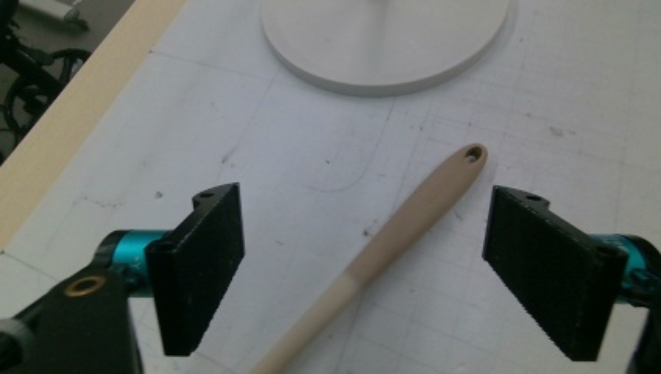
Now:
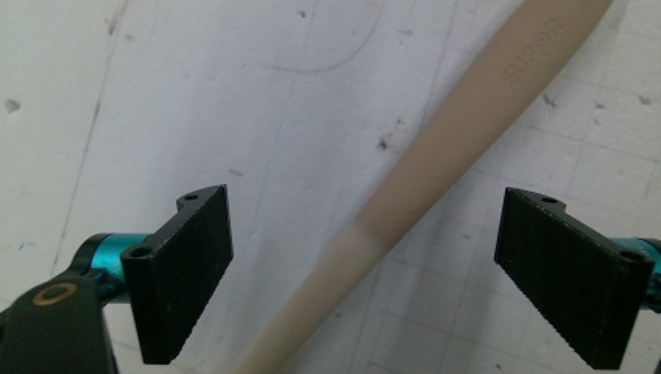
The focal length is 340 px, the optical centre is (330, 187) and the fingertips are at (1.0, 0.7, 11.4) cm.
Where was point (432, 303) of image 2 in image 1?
[390, 332]
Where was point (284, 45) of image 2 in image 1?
[316, 177]
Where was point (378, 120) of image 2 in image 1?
[363, 220]
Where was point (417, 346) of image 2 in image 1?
[379, 362]
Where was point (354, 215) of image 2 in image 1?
[344, 269]
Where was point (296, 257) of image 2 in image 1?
[308, 296]
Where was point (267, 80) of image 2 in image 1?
[304, 193]
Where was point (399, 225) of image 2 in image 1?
[369, 274]
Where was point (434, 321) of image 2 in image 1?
[390, 345]
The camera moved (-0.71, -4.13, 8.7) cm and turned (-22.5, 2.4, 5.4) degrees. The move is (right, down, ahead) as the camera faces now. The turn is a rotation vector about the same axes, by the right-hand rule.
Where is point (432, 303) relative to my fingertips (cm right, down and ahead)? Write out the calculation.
In image 1: (390, 332)
Lens distortion: small
Corrected for the turn = (390, 332) rotated by (22.5, -2.4, -5.4) degrees = (377, 185)
Shift in y = 185 - 303 = -118 px
Pixels from centre = 185 - 187 = -2 px
Depth = (focal length * move down - pixels from centre * move ahead) / shift = (340 * (-4.13) - (-2) * 8.7) / (-118) = (-1404.2 - (-17.4)) / (-118) = -1386.8 / (-118) = 11.8 cm
Right of the camera = (x - centre x) * depth / focal length = (432 - 330) * 11.8 / 340 = 3.5 cm
Down from the camera = (y - centre y) * depth / focal length = (303 - 187) * 11.8 / 340 = 4.0 cm
From the fingertips = (right, down, depth) - fingertips = (3.5, 4.0, 11.8) - (1.0, 0.7, 11.4) = (2.5, 3.3, 0.4) cm
If I closed now, would that point be between the fingertips? no
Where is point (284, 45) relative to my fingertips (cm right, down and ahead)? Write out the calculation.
In image 1: (316, 177)
Lens distortion: small
Corrected for the turn = (316, 177) rotated by (22.5, -2.4, -5.4) degrees = (292, 37)
Shift in x = 292 - 284 = 8 px, too small to triangulate
Depth ≈ 12.6 cm
Right of the camera = (x - centre x) * depth / focal length = (284 - 330) * 12.6 / 340 = -1.7 cm
Down from the camera = (y - centre y) * depth / focal length = (45 - 187) * 12.6 / 340 = -5.3 cm
From the fingertips = (right, down, depth) - fingertips = (-1.7, -5.3, 12.6) - (1.0, 0.7, 11.4) = (-2.7, -6.0, 1.2) cm
If I closed now, would that point be between the fingertips? no
